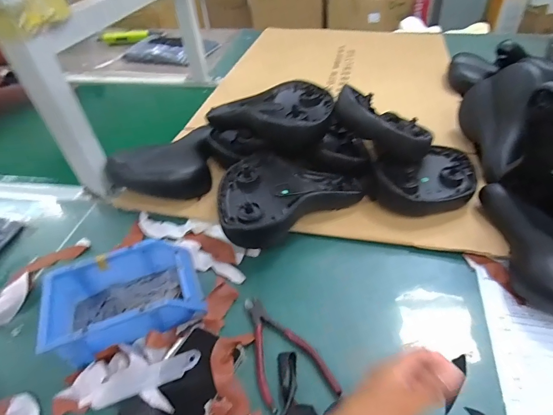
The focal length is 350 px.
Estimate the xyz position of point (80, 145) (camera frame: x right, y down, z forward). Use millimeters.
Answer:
(-335, -108, 629)

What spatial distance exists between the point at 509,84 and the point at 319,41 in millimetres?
826

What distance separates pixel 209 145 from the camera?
723 millimetres

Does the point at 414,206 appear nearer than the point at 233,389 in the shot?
No

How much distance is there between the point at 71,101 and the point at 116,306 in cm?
34.4

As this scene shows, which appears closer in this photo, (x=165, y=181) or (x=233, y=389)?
(x=233, y=389)

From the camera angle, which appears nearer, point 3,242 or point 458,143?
point 3,242

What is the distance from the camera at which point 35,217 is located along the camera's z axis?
2.307ft

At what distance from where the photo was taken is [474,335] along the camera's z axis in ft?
1.461

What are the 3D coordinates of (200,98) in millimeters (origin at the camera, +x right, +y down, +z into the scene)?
(-238, -352, 1130)

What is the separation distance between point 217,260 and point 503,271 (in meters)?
0.441

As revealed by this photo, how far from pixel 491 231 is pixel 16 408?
27.52 inches

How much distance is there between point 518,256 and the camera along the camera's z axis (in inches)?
19.25

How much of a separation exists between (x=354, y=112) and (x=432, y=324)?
1.169 ft

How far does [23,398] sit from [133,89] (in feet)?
2.870

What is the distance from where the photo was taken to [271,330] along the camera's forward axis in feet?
1.560

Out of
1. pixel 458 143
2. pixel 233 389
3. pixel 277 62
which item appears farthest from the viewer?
pixel 277 62

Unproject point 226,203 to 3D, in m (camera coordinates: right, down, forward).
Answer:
(-0.081, -0.007, 0.596)

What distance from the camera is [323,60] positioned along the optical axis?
4.089ft

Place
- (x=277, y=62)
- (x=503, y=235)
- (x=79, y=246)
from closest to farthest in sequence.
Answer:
(x=503, y=235), (x=79, y=246), (x=277, y=62)

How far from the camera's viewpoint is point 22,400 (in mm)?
438

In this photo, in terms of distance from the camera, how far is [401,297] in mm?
525

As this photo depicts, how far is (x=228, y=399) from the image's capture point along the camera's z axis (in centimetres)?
41.5
